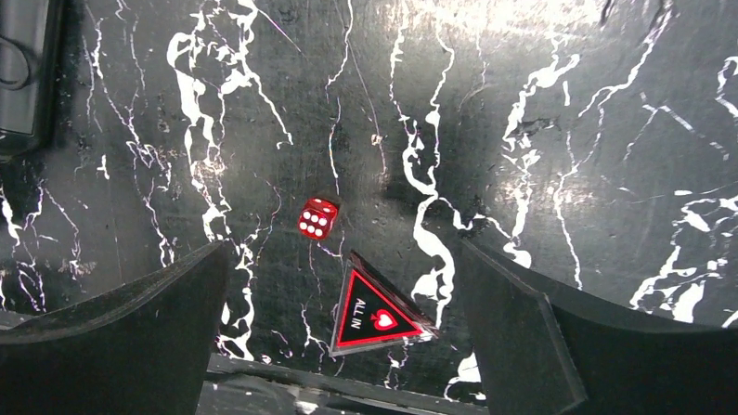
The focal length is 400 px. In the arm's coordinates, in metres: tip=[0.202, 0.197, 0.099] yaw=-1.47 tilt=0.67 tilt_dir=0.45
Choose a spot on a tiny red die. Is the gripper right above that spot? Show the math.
Tiny red die: pixel (321, 211)
Where the gripper would land: (371, 191)
Offset right in the image: about -0.024 m
Offset up in the image: about -0.010 m
Image right, in the arm's axes = (cos(yaw), sin(yaw)) = (cos(-1.47), sin(-1.47)) = (0.101, -0.995)
Image up, in the arm's axes = (-sin(yaw), cos(yaw)) = (0.995, 0.101)
Move = offset right * image right + offset up * image up = -0.024 * (0.101, -0.995) + (-0.010) * (0.995, 0.101) = (-0.012, 0.023) m
Target = tip + move = (0.202, 0.197) + (-0.012, 0.023) = (0.190, 0.220) m
Length of the move = sqrt((-0.012)^2 + 0.023^2) = 0.026 m
Lined up (within 0.02 m)? 0.026 >= 0.02, so no
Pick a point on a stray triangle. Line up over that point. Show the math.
Stray triangle: pixel (381, 319)
Where the gripper would land: (371, 191)
Offset right in the image: about 0.008 m
Offset up in the image: about -0.078 m
Image right, in the arm's axes = (cos(yaw), sin(yaw)) = (cos(-1.47), sin(-1.47)) = (0.101, -0.995)
Image up, in the arm's axes = (-sin(yaw), cos(yaw)) = (0.995, 0.101)
Move = offset right * image right + offset up * image up = 0.008 * (0.101, -0.995) + (-0.078) * (0.995, 0.101) = (-0.077, -0.016) m
Target = tip + move = (0.202, 0.197) + (-0.077, -0.016) = (0.125, 0.181) m
Length of the move = sqrt((-0.077)^2 + (-0.016)^2) = 0.079 m
Already lined up (within 0.02 m)? 0.079 >= 0.02, so no
